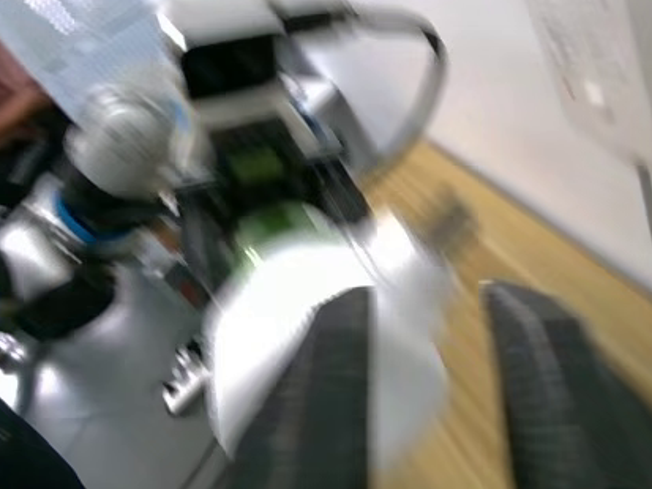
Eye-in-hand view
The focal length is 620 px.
How do the point at (329, 171) and the point at (618, 393) compare, which is closer to the camera?
=> The point at (618, 393).
How far off is the point at (314, 202) from whoever took this picture?
=> 26.7 centimetres.
Give me the range from the camera to the point at (198, 18).
=> 23.8 centimetres.
Is it the point at (632, 317) or the point at (185, 79) that's farther from the camera?
=> The point at (632, 317).
How much distance separates the camera from the point at (535, 297)?
=> 8.6 centimetres.
The point at (314, 202) to the point at (535, 297), how far?
=> 18.7 centimetres.
